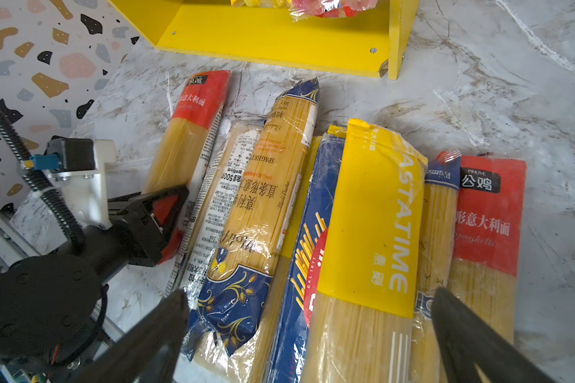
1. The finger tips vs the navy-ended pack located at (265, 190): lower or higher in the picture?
Lower
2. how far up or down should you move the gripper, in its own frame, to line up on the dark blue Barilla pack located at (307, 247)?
Down 93 millimetres
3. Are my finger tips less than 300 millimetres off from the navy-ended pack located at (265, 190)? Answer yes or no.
Yes
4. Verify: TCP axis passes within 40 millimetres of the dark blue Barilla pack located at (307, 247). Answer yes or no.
No
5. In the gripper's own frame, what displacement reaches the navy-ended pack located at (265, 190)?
Left 48 millimetres, down 66 millimetres and forward 171 millimetres
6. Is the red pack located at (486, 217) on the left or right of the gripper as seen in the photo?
Right
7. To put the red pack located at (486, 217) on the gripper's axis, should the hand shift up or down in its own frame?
Down
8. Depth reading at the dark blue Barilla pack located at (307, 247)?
~241 millimetres
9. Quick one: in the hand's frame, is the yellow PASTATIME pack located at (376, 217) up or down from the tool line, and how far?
Down 49 millimetres
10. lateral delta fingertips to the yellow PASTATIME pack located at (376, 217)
Right 58 millimetres
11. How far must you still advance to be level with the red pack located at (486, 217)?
~119 millimetres
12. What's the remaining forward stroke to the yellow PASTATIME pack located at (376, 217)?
~106 millimetres
